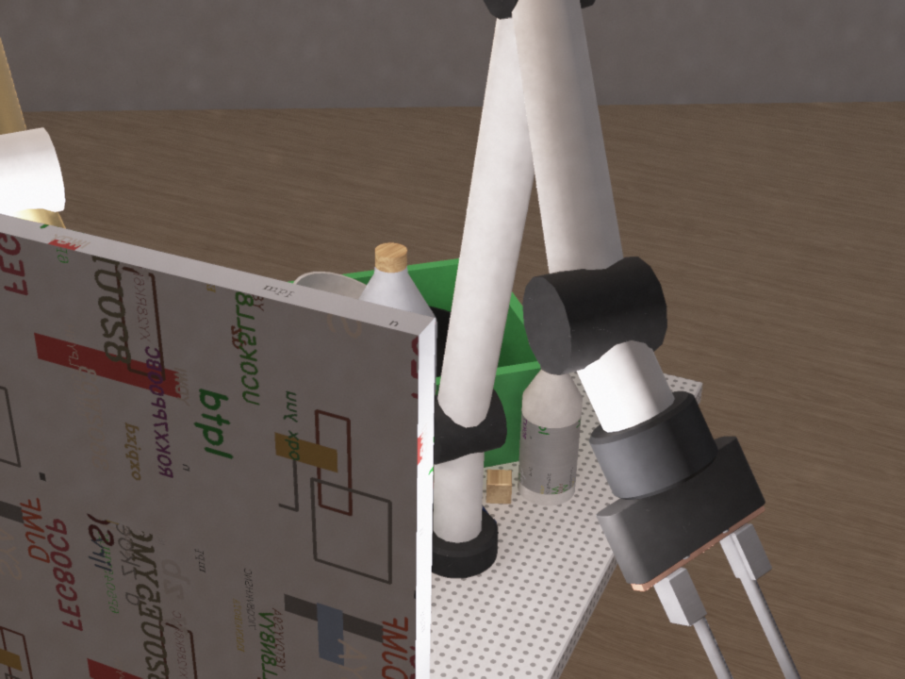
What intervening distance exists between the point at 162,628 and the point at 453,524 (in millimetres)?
460

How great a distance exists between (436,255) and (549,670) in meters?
2.500

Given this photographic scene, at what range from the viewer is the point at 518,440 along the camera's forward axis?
1505 mm

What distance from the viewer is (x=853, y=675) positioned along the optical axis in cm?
238.6

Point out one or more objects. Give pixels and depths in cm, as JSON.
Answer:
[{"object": "bottle", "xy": [550, 438], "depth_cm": 140.8}]

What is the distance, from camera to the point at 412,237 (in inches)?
148.64

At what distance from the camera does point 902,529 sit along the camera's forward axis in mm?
2732

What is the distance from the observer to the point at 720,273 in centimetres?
363.4

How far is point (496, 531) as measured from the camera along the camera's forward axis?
136.4cm

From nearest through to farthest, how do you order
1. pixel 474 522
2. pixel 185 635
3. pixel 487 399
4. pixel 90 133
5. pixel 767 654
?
pixel 185 635 → pixel 487 399 → pixel 474 522 → pixel 767 654 → pixel 90 133

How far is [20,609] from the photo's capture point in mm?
975

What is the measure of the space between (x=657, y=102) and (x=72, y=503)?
3980 mm

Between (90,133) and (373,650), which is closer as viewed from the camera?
(373,650)

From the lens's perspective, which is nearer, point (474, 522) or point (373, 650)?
point (373, 650)

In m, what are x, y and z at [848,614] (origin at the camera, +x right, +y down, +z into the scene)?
(0.730, 0.506, 2.518)

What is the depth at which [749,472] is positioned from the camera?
2.910 ft

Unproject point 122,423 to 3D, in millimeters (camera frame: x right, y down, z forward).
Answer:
(-202, 52, 836)

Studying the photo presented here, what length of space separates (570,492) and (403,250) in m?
0.352
